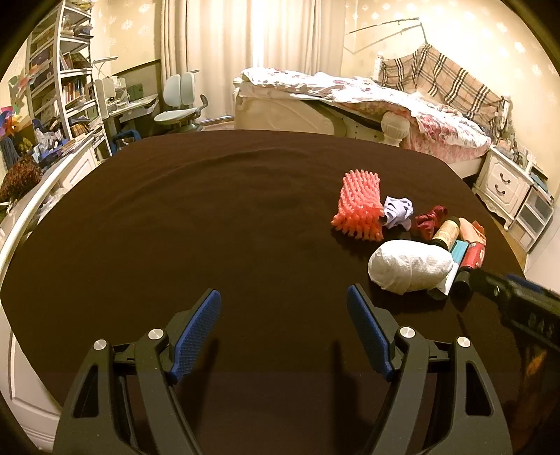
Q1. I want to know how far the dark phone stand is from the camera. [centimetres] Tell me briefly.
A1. This photo doesn't show any dark phone stand.

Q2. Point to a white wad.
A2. (410, 268)

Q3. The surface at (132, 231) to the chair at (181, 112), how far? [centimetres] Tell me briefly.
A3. Straight line: 213.9 centimetres.

